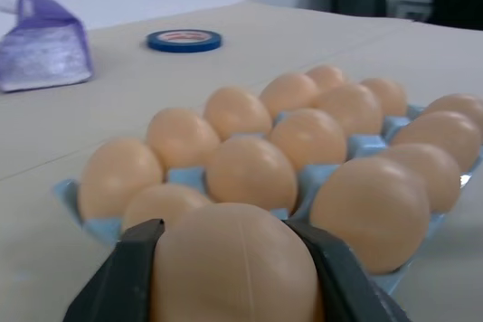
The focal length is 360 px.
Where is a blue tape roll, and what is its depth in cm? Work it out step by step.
Location: (184, 38)
Endpoints: (146, 41), (221, 41)
Apparent size = 221 − 146 = 75 px
Actual size ≈ 11.0 cm
Distance = focal length × actual size ÷ apparent size = 360 × 11.0 ÷ 75 = 52.8 cm
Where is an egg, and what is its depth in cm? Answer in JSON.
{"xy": [234, 316], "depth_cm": 6.4}
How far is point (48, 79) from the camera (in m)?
0.387
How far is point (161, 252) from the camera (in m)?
0.075
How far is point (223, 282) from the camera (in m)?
0.066
